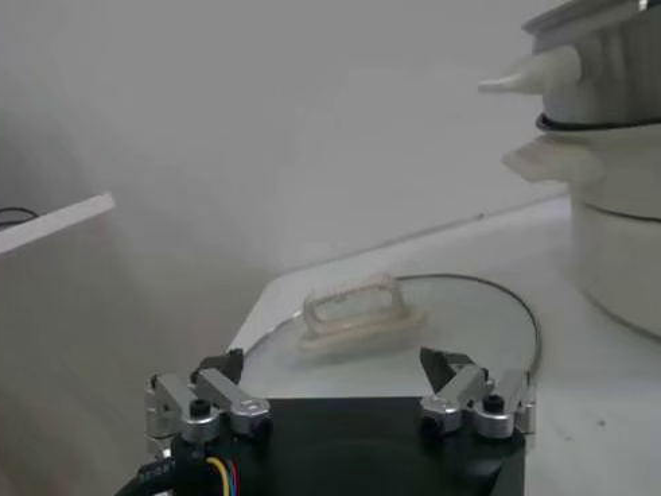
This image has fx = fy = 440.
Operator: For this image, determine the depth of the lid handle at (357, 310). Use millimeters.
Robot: 428
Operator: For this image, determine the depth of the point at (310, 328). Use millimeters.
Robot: 404
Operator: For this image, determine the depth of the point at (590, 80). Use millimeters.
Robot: 266
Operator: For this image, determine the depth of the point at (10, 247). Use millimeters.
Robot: 376
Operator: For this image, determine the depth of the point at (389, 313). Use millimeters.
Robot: 388
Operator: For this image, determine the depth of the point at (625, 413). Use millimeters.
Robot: 258
